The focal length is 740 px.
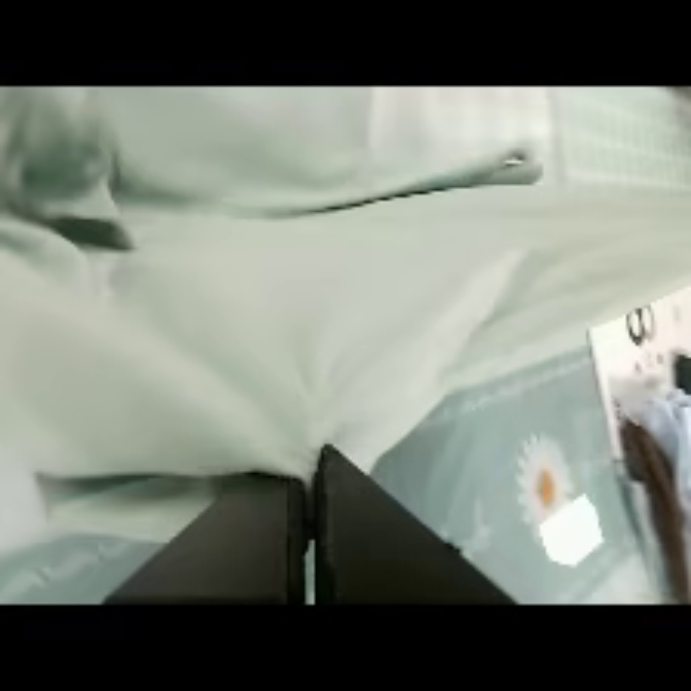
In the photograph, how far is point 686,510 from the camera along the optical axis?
96.4cm

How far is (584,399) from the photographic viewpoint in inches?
33.47

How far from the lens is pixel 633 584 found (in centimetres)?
89.3

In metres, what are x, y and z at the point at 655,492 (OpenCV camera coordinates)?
(0.426, 0.172, 0.946)

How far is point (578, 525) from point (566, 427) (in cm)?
10.9

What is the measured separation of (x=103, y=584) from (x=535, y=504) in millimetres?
481

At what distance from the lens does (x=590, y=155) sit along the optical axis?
92.0 cm

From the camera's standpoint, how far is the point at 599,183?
931mm

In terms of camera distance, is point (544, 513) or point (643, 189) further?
point (643, 189)

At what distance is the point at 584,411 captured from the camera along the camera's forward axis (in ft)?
2.792

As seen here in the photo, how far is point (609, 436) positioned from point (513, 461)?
0.219 m

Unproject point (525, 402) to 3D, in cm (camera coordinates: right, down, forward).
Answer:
(20.9, 4.6, 76.0)

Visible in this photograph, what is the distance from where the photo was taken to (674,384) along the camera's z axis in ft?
3.437

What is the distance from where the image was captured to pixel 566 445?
2.657ft

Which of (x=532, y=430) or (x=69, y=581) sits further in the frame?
(x=532, y=430)

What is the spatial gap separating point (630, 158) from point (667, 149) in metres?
0.151

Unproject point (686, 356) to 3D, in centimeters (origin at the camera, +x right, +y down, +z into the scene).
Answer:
(52.5, -0.2, 106.9)

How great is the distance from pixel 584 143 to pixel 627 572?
0.524 m

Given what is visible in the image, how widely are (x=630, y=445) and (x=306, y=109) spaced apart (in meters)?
0.618

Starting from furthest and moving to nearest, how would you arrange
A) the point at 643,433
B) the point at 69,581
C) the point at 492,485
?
1. the point at 643,433
2. the point at 492,485
3. the point at 69,581

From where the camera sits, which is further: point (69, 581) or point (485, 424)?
point (485, 424)

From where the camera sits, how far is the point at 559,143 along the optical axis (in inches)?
34.03

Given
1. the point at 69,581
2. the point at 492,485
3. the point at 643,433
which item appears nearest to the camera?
the point at 69,581
